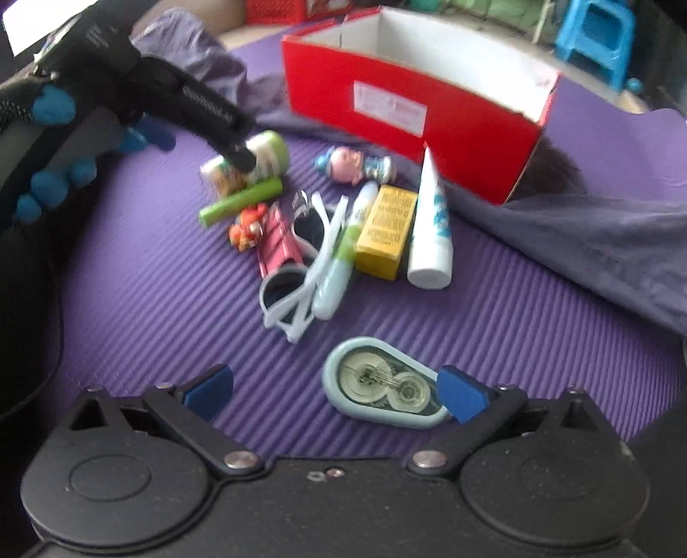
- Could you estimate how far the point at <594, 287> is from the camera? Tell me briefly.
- Depth: 22.0 cm.
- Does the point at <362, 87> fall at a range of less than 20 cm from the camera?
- No
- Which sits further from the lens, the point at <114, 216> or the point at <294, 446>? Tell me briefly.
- Probably the point at <114, 216>.
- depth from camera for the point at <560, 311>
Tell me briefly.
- Looks like 22.8 cm.
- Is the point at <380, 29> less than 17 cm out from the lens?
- No
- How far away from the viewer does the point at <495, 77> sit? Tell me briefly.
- The point at <495, 77> sits about 32.8 cm away.
